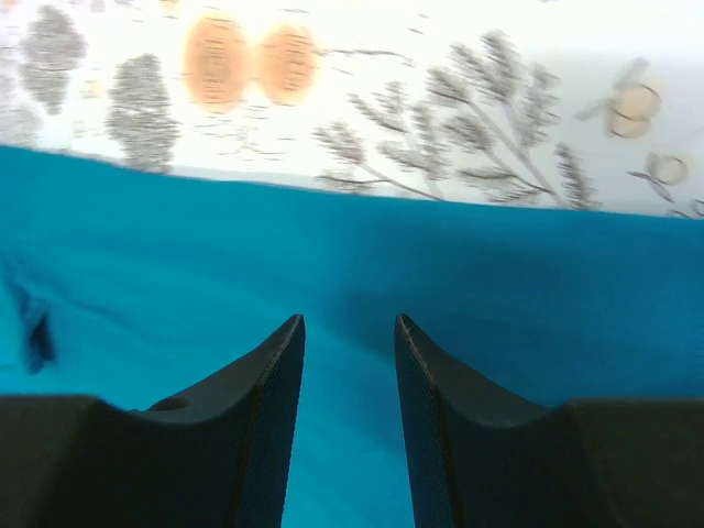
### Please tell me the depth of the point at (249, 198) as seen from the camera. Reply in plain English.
I'd say 19.3 cm.

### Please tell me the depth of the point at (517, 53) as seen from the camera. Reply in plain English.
I'd say 12.7 cm.

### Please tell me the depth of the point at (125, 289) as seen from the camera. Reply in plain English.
I'd say 25.3 cm.

